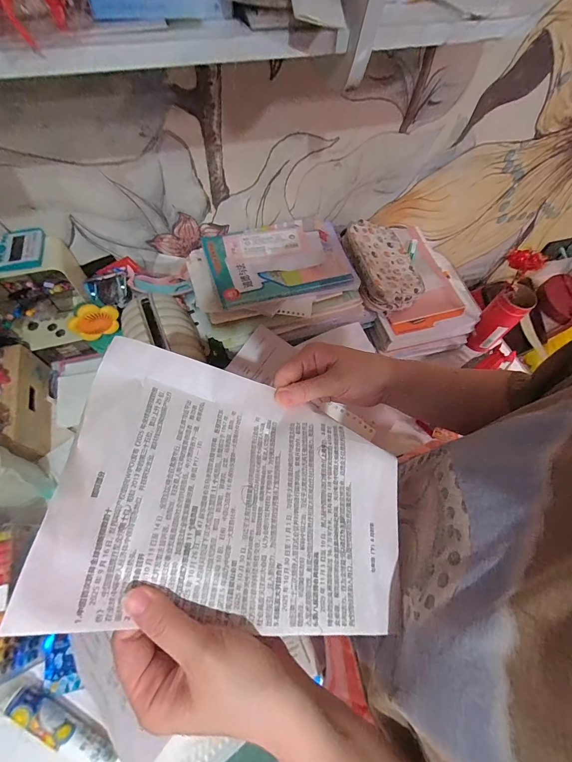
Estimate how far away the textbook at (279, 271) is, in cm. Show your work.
Edges: (211, 277), (344, 251)
Real span: about 26.8 cm
Span in pixels = sqrt((344 - 211)^2 + (277 - 251)^2) = 136 px
Focal length: about 330 px
Distance from the camera = focal length * real span / span in pixels = 330 * 26.8 / 136 = 65.0 cm
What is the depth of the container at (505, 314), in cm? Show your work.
Edges: (468, 348), (529, 286)
Real span: about 18.0 cm
Span in pixels = sqrt((529 - 468)^2 + (348 - 286)^2) = 87 px
Distance from the camera = focal length * real span / span in pixels = 330 * 18.0 / 87 = 68.3 cm
